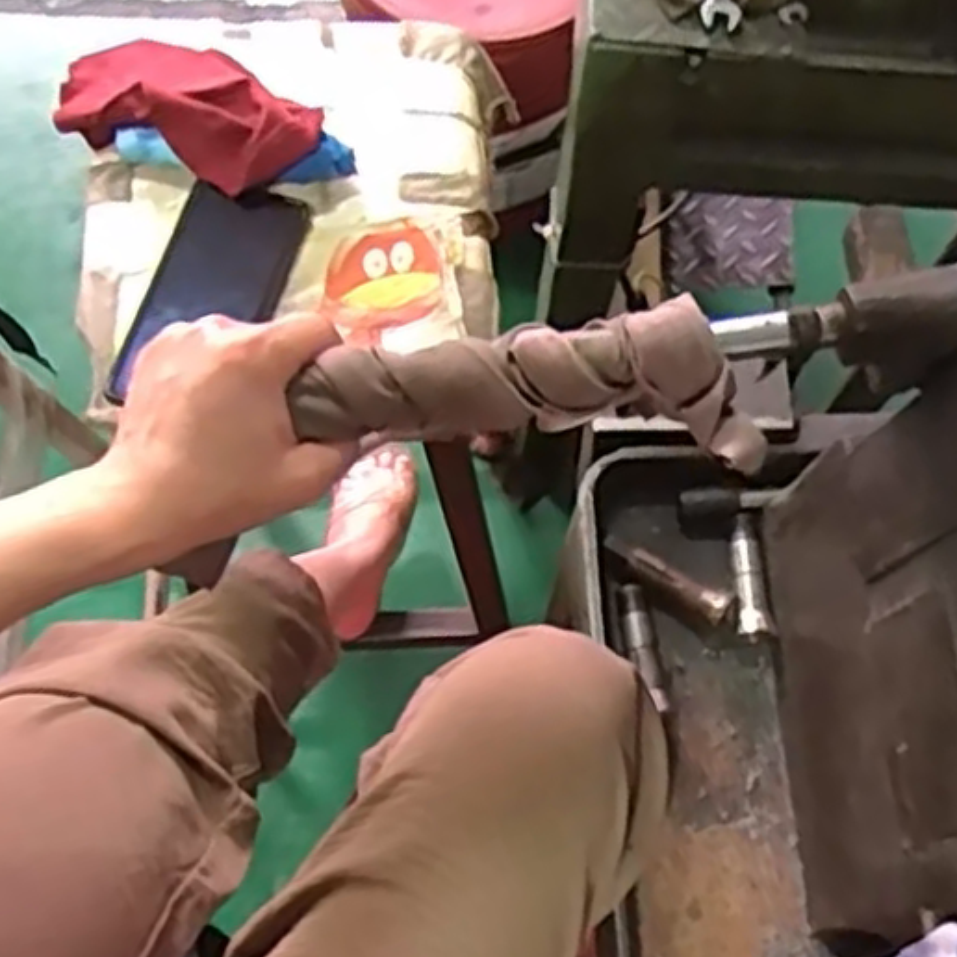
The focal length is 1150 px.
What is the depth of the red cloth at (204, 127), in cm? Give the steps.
Endpoints: (68, 69), (311, 154)
Physical size ≈ 16.4 cm
Size in pixels = sqrt((311 - 68)^2 + (154 - 69)^2) = 257 px
Distance from the camera = focal length * physical size / size in pixels = 1150 * 16.4 / 257 = 73.4 cm
